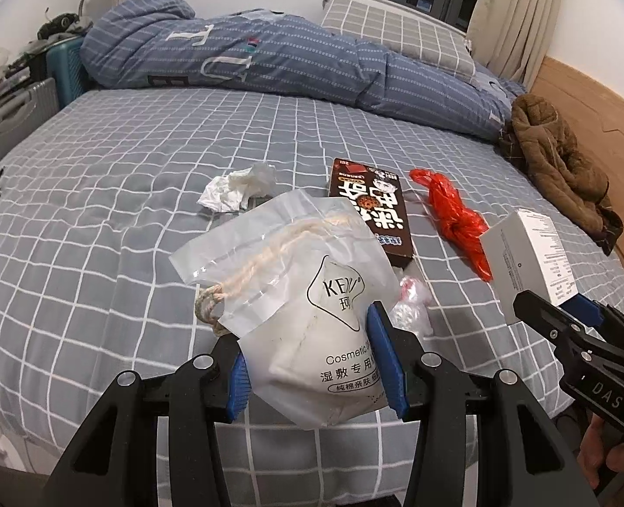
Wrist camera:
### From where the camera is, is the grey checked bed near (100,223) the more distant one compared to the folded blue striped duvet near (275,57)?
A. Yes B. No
B

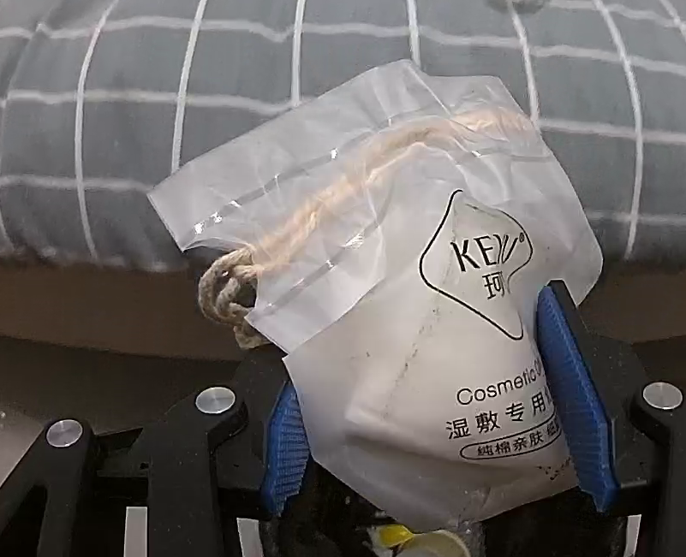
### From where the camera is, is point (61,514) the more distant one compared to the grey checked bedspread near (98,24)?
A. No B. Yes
A

